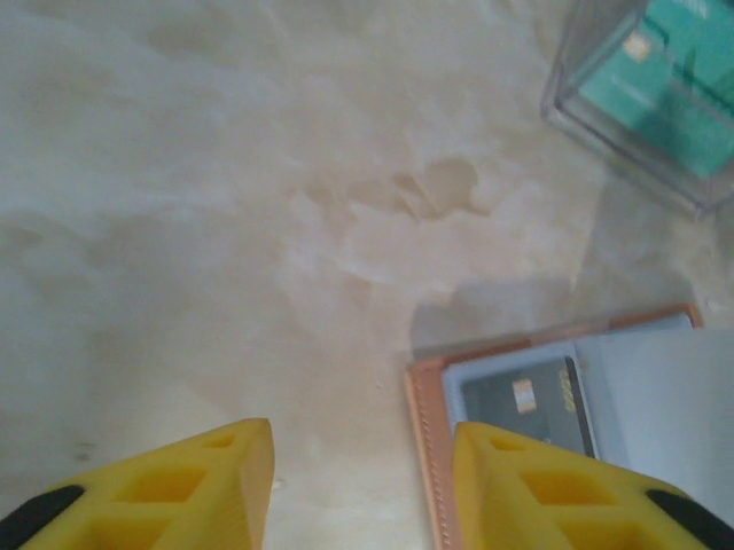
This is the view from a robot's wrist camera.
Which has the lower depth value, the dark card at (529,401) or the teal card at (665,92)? the dark card
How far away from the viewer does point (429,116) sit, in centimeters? 19.2 centimeters
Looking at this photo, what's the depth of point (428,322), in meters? 0.174 meters
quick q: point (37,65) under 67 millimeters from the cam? no
